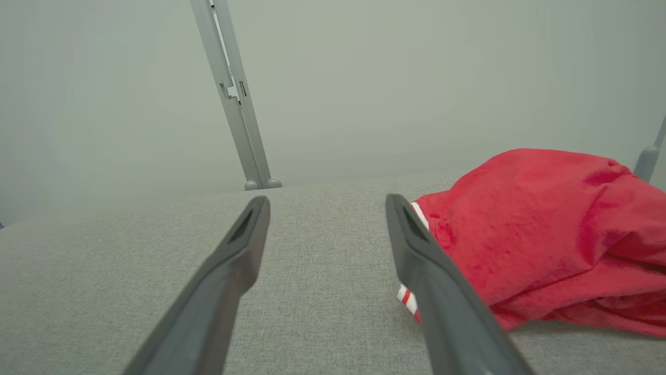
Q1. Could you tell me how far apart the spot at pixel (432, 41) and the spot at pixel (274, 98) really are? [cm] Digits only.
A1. 37.3

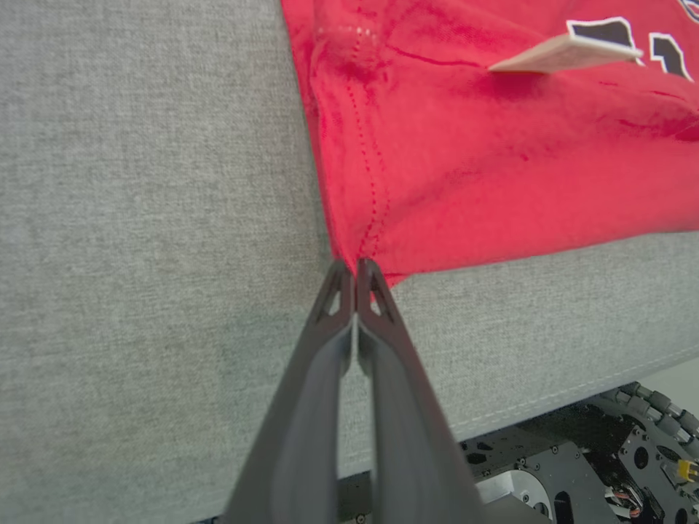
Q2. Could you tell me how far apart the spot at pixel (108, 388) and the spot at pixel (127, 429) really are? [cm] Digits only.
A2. 1.5

